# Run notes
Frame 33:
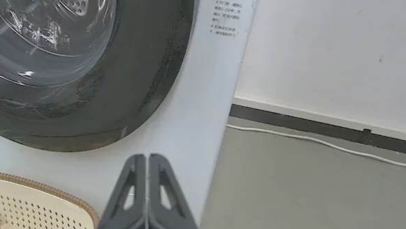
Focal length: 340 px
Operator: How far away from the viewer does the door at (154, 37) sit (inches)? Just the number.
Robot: 15
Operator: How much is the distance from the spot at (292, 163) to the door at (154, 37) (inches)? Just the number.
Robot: 27
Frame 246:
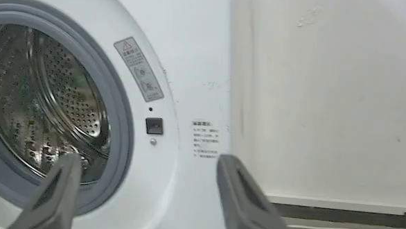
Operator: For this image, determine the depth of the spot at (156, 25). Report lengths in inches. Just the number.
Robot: 15
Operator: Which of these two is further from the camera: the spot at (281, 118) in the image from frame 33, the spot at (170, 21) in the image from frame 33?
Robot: spot at (281, 118) in the image from frame 33
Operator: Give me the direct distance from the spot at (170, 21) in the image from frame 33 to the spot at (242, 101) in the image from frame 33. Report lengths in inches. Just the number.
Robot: 28
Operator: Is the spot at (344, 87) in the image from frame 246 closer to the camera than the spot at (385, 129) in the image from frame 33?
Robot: Yes.
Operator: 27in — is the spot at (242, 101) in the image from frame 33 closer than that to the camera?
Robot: No.
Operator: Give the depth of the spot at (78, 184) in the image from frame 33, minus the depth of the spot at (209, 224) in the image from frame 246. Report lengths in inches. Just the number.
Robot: 6
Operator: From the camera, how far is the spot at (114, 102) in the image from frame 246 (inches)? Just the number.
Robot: 17
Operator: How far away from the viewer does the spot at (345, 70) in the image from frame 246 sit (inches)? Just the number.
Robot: 34
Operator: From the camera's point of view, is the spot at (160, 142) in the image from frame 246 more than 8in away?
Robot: Yes.
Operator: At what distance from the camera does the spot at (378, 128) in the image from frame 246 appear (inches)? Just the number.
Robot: 35
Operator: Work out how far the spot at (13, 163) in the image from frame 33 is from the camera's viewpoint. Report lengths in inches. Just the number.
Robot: 24
